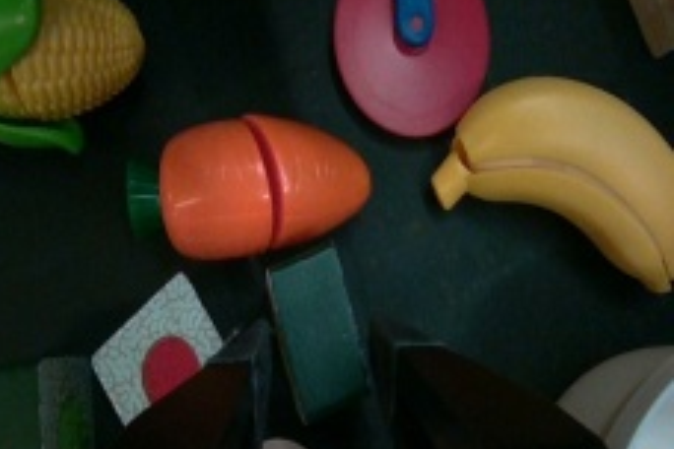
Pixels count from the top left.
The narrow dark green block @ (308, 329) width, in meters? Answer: Around 0.021 meters across.
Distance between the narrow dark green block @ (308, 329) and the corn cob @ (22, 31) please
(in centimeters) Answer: They're about 10.5 centimeters apart.
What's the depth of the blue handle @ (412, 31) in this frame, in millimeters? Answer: Maybe 155 millimeters.
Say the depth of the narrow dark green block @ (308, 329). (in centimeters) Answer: It's 13.0 centimeters away.
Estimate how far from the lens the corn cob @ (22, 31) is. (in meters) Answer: Its depth is about 0.133 meters.
